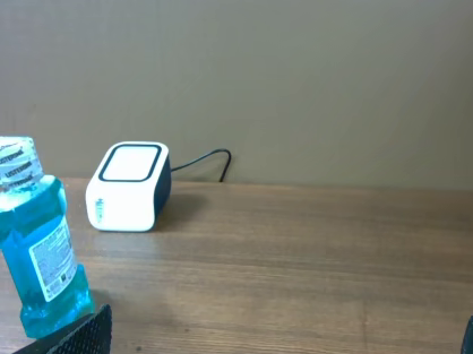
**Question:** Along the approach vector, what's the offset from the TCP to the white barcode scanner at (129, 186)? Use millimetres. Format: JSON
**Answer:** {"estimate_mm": 364}

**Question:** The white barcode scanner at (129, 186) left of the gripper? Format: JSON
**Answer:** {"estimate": true}

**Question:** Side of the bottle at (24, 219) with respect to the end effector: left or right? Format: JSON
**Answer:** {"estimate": "left"}

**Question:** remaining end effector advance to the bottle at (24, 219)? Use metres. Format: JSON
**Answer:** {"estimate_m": 0.169}

